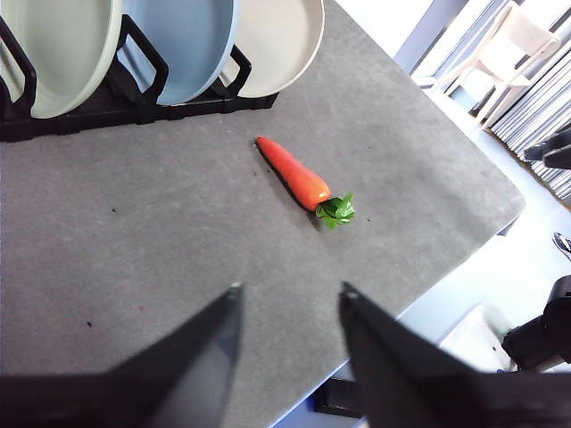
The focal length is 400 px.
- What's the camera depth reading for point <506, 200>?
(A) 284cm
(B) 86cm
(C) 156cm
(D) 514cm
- (B)
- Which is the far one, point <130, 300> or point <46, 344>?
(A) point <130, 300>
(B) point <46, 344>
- (A)
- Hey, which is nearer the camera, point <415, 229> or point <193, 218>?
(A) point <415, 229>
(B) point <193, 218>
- (B)
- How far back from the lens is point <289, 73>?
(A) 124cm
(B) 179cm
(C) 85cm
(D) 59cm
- (D)
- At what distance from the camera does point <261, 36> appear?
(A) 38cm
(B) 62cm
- (B)
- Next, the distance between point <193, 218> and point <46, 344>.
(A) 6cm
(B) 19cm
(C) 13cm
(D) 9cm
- (B)
